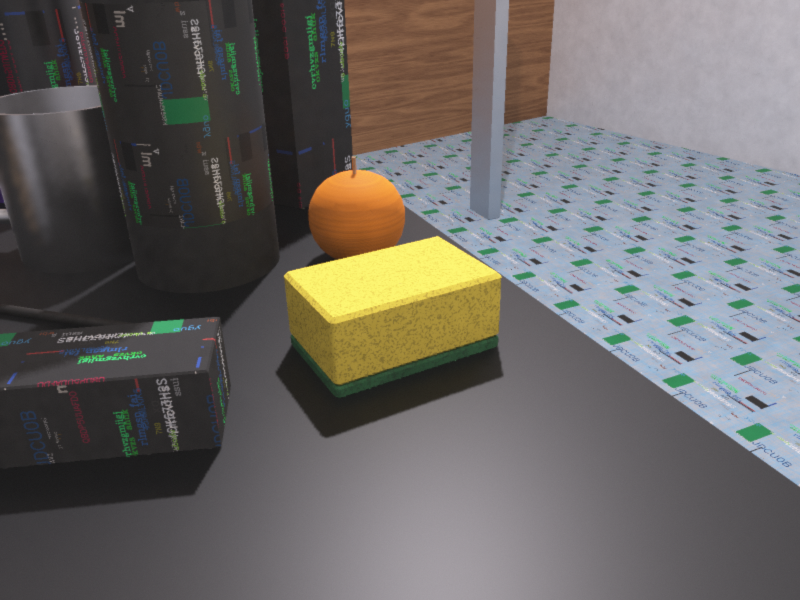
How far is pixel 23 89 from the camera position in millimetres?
511

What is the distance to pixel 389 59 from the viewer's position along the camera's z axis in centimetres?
367.9

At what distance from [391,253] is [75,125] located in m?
0.203

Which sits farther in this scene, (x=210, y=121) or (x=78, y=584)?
(x=210, y=121)

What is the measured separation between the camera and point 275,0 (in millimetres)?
466

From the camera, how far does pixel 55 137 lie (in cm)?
40.1

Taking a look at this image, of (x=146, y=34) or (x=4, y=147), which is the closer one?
(x=146, y=34)

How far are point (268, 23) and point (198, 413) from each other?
308 mm

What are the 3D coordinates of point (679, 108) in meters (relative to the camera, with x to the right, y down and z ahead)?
(1.467, -1.005, 3.701)

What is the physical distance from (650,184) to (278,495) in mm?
3243

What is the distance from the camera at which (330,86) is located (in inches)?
20.73

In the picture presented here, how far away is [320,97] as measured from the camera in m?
0.519

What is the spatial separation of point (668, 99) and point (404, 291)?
385.7 centimetres

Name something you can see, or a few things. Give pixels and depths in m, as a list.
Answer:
- sponge (391,313): 0.305 m

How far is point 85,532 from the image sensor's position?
24.3cm

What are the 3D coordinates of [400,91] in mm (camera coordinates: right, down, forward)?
(3, -1120, 3790)

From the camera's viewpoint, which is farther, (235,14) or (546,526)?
(235,14)

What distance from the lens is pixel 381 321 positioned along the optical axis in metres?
0.304
